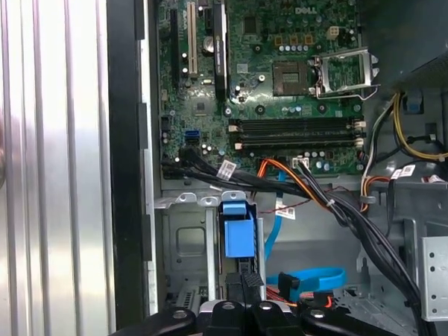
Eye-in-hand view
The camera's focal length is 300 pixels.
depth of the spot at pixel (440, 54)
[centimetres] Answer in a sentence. The camera sees the spot at pixel (440, 54) at a depth of 24.4 cm.
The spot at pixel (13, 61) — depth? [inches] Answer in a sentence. The spot at pixel (13, 61) appears at a camera distance of 14.5 in.
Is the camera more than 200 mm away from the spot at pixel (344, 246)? yep
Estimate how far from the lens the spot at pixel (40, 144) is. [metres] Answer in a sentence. The spot at pixel (40, 144) has a depth from the camera of 0.368 m.
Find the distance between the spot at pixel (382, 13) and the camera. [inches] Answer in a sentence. The distance between the lens and the spot at pixel (382, 13) is 12.8 in.
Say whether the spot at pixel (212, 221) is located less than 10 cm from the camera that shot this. nope
